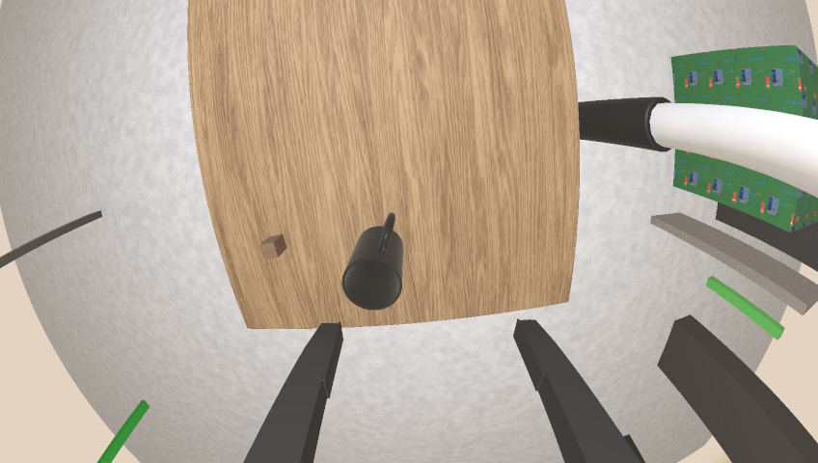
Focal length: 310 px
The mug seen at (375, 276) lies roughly 302 millimeters from the fingertips.
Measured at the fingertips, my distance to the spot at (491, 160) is 321 millimeters.
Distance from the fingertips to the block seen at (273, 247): 337 millimeters.
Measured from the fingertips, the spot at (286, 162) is 352 millimeters away.
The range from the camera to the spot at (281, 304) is 467 millimeters.
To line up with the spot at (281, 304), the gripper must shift left.
